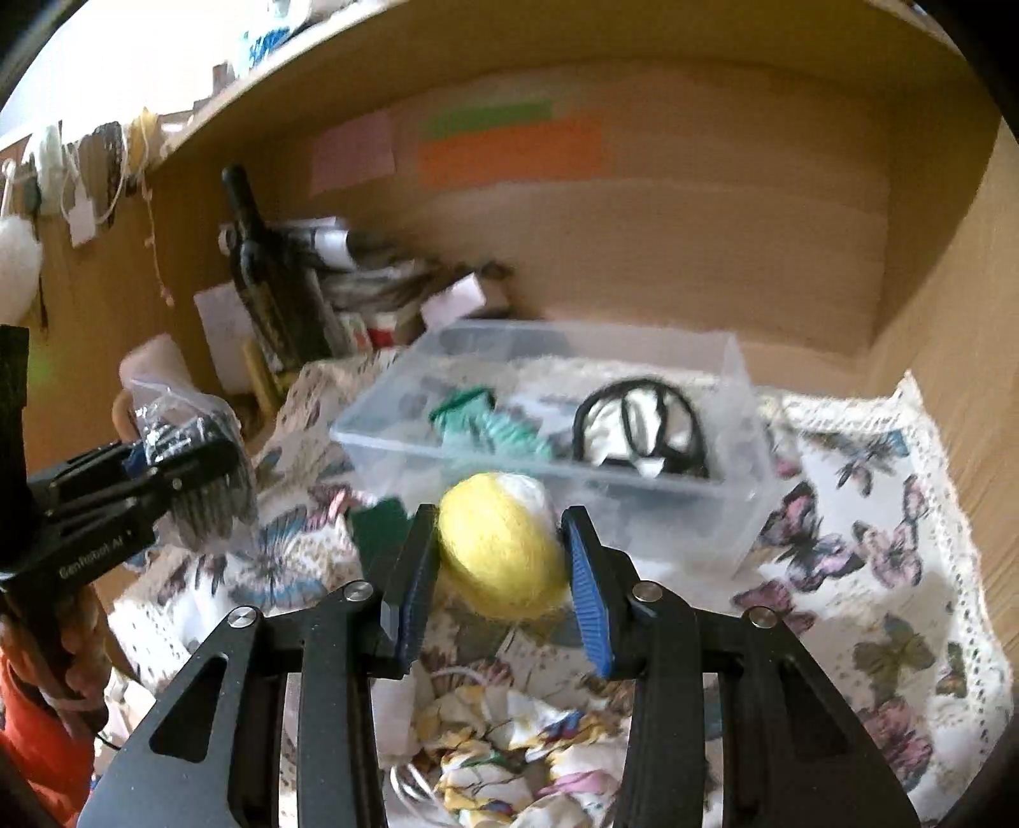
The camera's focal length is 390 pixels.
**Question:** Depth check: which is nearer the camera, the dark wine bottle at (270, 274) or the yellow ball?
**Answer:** The yellow ball

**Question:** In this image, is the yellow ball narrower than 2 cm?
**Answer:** No

